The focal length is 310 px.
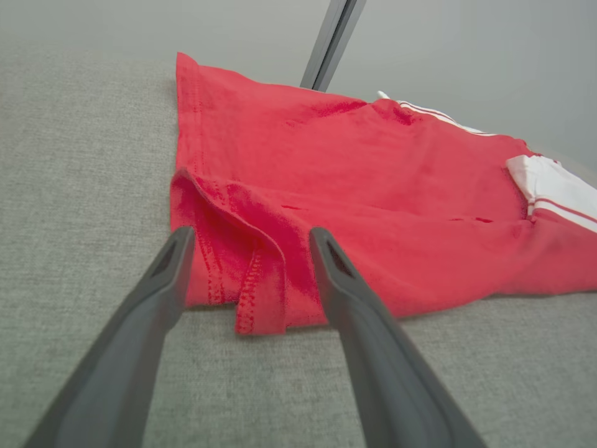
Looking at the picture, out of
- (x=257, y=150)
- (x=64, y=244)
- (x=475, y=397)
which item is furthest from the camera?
(x=257, y=150)

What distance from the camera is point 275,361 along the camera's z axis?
4.96 inches

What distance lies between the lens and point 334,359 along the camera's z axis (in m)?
0.136

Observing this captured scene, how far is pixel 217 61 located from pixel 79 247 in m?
0.558

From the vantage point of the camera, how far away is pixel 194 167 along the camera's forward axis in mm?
177

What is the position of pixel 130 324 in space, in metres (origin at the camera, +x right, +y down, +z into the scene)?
(-0.038, 0.023, 0.065)

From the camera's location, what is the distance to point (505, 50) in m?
0.685

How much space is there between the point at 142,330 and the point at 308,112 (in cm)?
24.1

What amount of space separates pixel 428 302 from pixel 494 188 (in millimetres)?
171

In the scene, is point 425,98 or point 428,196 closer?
point 428,196

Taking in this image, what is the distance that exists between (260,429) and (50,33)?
2.274ft

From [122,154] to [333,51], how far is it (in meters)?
0.573

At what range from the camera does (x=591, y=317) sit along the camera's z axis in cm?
22.3

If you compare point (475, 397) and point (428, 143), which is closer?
point (475, 397)

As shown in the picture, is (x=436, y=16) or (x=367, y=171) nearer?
(x=367, y=171)

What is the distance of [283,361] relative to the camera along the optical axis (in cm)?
12.7

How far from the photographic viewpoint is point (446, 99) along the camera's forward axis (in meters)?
0.751

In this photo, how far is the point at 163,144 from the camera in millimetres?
188

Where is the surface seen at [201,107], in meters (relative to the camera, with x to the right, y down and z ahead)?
(-0.072, -0.088, 0.218)

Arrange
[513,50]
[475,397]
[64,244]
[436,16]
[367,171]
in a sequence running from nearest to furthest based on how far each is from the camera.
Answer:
[64,244] < [475,397] < [367,171] < [436,16] < [513,50]

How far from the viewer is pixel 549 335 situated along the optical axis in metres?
0.195

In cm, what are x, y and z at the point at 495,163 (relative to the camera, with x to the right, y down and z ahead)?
(19.2, -5.9, 31.7)

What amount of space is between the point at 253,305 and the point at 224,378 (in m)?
0.030
